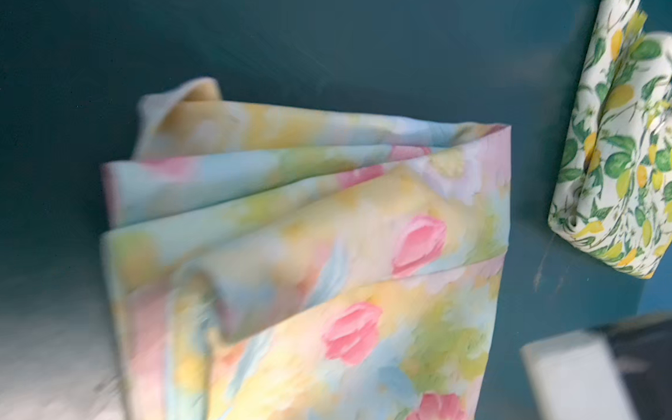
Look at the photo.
From the camera, how far is the point at (637, 346)? Roughly is fine. Write numbers in words.
One hundred two millimetres.
Checking: how far is the point at (51, 55) from the lemon skirt at (628, 148)? Roughly is fine. Write numbers in words.
Three hundred thirty-eight millimetres.
Quick one: the point at (245, 64) nearer the lens than the lemon skirt at (628, 148)? Return a boolean.
True
Give the depth of the point at (345, 230) relative to the camera. Roughly is fine. Write numbers in words.
One hundred forty-one millimetres.
